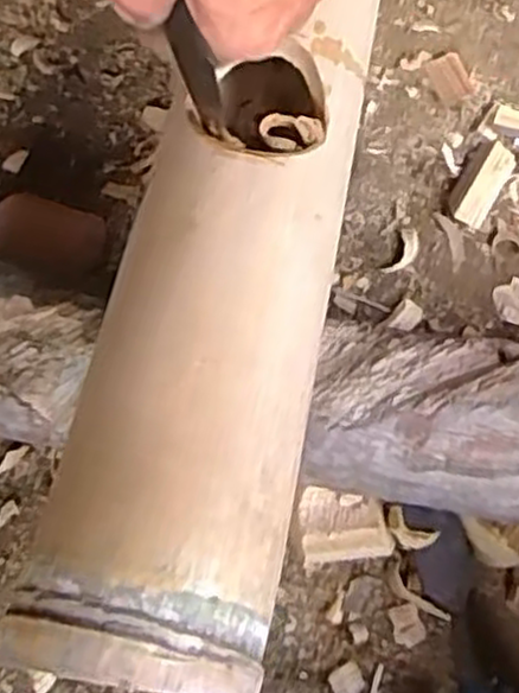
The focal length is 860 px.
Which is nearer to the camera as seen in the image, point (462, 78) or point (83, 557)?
point (83, 557)

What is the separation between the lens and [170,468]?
27.8 cm

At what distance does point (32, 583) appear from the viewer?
27.7cm

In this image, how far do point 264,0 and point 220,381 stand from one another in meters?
0.124

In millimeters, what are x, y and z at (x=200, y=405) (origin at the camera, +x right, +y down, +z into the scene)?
(-18, 17, 286)

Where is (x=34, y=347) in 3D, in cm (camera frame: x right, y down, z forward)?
(-9.2, -0.2, 36.7)

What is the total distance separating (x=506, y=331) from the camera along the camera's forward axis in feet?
1.383

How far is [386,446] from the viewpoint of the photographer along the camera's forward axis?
0.356m

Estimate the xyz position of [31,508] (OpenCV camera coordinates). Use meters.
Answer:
(-0.099, 0.068, 0.404)

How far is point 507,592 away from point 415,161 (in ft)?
0.695

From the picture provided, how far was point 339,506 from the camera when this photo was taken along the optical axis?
0.398 metres

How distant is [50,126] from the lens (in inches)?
17.74

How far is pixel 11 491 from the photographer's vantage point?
407 millimetres

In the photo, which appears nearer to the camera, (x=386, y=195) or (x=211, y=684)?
(x=211, y=684)

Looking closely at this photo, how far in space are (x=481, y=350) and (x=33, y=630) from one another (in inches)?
8.23

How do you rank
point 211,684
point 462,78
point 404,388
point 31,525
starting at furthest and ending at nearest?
point 462,78
point 31,525
point 404,388
point 211,684

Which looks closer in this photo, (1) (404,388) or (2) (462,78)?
(1) (404,388)

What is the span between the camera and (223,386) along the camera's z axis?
0.945ft

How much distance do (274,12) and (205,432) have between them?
0.448 feet

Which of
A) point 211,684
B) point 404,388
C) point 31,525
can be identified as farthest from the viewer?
point 31,525

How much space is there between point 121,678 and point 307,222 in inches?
6.15

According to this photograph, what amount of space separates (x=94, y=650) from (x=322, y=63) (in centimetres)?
22.1

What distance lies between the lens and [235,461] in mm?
284
